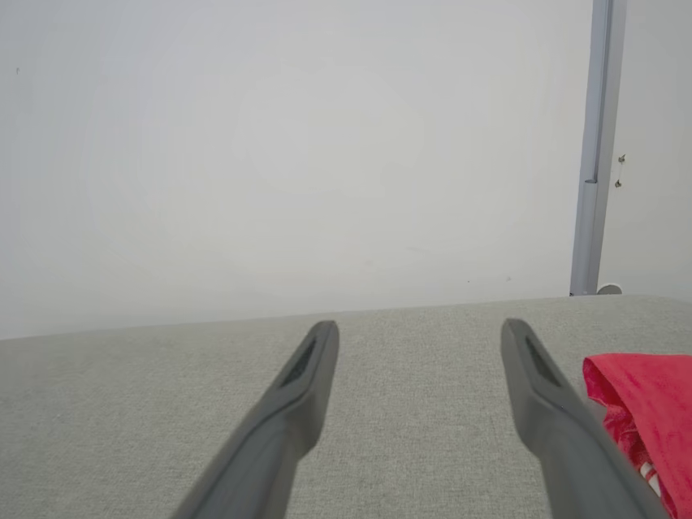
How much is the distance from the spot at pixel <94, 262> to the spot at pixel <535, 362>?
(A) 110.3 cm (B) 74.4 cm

(B)

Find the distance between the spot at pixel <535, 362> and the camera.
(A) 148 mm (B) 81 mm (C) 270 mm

(B)

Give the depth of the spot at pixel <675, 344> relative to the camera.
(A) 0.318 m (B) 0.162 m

(A)

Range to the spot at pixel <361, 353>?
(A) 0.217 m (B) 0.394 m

(B)

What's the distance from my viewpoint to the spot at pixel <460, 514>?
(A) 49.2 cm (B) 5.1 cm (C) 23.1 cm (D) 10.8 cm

(C)

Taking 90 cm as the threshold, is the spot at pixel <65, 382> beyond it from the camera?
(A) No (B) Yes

(A)

